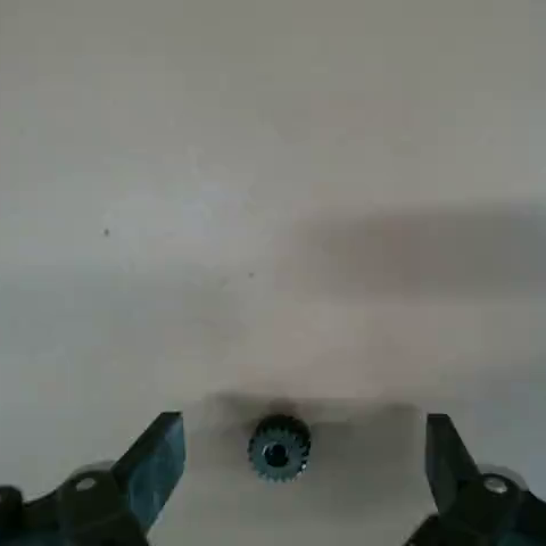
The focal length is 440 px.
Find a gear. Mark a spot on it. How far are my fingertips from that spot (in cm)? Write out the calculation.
Where the fingertips would meet: at (307, 422), depth ≈ 15.6 cm
Gear: at (279, 446), depth ≈ 15.8 cm
Ahead = object depth − fingertip depth = 15.8 − 15.6 = 0.2 cm
Right of the fingertips ≈ -1.0 cm
Down from the fingertips ≈ 1.0 cm
Straight-line distance = √(ahead² + right² + down²) = √(0.2² + (-1.0)² + 1.0²) = 1.4 cm
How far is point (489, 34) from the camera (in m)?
0.148
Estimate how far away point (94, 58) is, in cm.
16.0
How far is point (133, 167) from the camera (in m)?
0.162
